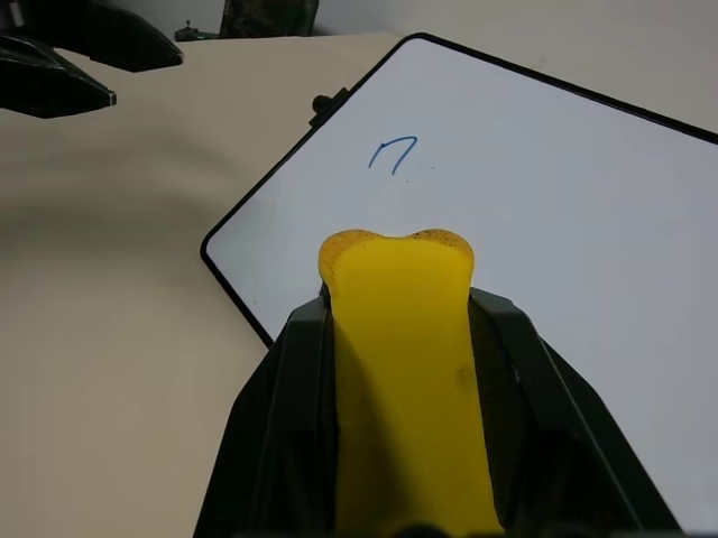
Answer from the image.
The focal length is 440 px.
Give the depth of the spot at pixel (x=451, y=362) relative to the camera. 8.6 cm.
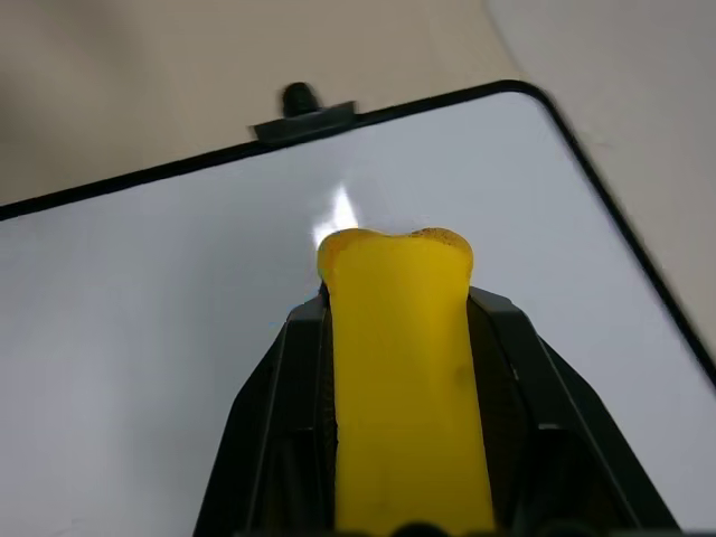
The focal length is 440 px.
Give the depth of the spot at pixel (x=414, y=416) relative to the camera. 7.5 cm.
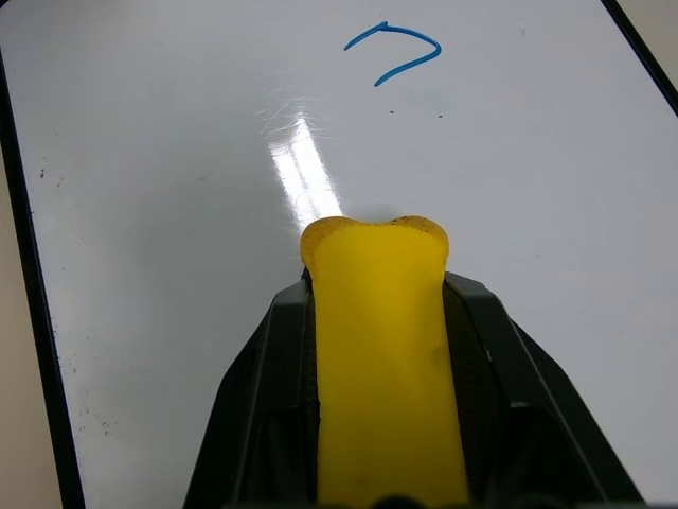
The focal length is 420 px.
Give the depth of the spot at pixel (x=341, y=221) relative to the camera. 9.5 cm.
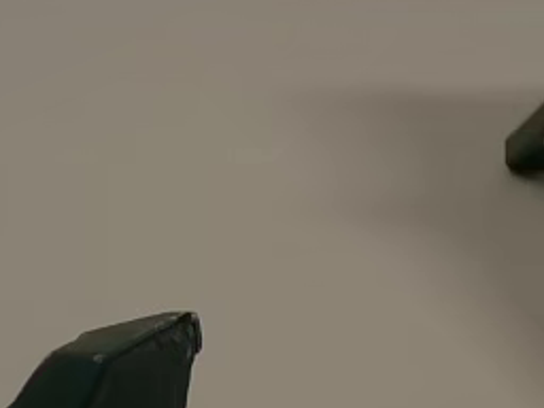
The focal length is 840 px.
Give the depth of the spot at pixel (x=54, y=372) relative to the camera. 7.7 cm.
